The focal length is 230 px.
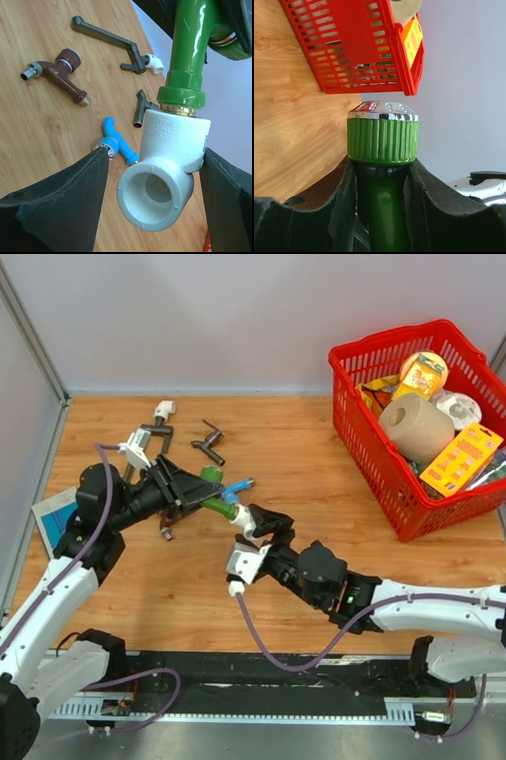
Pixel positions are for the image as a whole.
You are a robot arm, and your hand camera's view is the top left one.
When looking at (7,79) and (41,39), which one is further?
(41,39)

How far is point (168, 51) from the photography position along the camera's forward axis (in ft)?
2.35

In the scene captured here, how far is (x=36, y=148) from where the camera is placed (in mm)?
333

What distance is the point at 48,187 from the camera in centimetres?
8.5

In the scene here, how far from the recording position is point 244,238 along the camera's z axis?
69 mm

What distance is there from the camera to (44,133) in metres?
0.35

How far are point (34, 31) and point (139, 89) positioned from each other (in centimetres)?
26.5

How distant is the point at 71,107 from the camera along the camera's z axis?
40.4 centimetres

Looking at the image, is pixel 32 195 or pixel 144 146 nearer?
pixel 32 195

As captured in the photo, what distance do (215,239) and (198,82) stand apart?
7.7 cm

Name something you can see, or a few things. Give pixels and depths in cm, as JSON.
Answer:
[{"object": "green faucet", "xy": [189, 47], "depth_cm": 11.1}, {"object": "white elbow", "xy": [168, 157], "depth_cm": 11.2}]

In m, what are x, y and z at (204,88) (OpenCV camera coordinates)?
(0.238, -0.114, 0.659)

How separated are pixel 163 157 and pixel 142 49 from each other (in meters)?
0.61

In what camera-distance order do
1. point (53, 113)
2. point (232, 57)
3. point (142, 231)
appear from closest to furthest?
point (232, 57), point (53, 113), point (142, 231)

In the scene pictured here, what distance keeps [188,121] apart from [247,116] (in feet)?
1.89

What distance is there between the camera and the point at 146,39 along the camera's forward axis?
2.384ft

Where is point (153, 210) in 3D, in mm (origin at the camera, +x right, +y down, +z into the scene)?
(14, 43, 115)

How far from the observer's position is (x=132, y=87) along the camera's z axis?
558 mm
